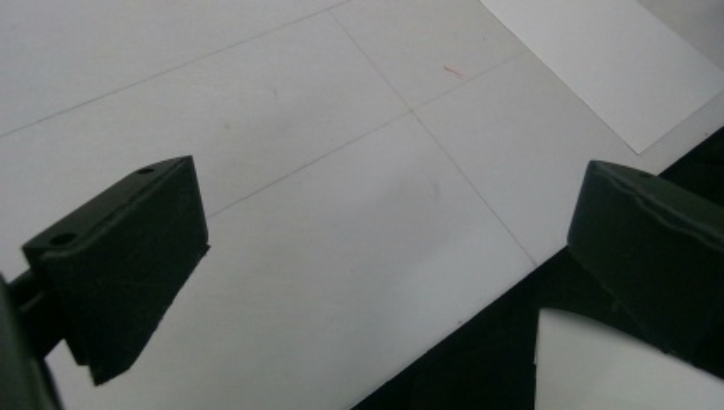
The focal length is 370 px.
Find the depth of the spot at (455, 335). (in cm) I'd estimate 17.2 cm.
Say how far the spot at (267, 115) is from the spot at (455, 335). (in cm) My estimate is 14.9 cm.
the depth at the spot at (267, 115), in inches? It's roughly 8.0 in from the lens.
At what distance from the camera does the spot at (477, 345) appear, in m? 0.171 m.
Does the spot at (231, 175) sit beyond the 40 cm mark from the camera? Nope.
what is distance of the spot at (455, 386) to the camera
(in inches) Roughly 6.4 in.
